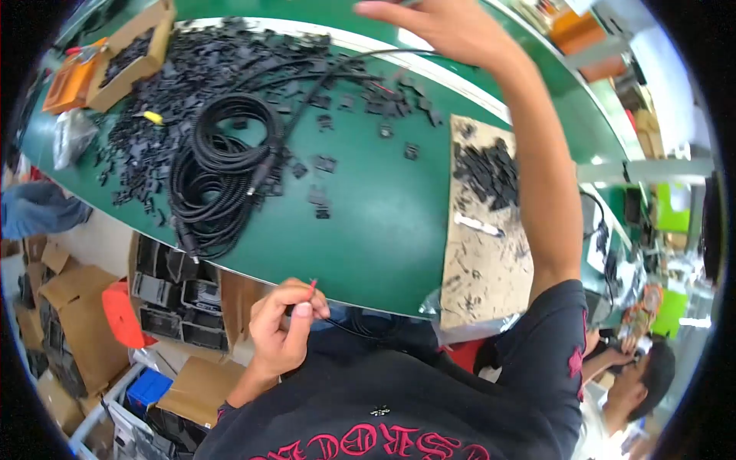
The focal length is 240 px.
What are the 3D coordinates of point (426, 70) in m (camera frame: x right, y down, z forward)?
(0.115, -0.285, 0.340)

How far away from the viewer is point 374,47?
1.046 ft

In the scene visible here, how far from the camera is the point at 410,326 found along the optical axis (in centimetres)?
44.4

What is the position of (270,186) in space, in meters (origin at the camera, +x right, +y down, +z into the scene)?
(-0.131, -0.062, 0.315)

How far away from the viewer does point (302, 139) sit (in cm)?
31.7

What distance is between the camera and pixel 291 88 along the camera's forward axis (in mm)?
301

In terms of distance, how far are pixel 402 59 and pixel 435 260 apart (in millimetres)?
355

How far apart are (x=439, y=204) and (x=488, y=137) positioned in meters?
0.166

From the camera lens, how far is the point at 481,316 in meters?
0.393

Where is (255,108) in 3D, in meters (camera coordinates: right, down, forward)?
(-0.161, -0.183, 0.294)

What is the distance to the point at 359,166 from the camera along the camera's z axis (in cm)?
33.8

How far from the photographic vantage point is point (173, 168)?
245 millimetres

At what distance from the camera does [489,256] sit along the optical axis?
0.385 meters

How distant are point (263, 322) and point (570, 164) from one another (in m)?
0.337

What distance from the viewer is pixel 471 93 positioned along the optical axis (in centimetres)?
36.1

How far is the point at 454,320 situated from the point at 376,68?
0.444 m

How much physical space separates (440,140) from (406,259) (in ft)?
0.661

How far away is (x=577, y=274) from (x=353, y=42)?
478 mm
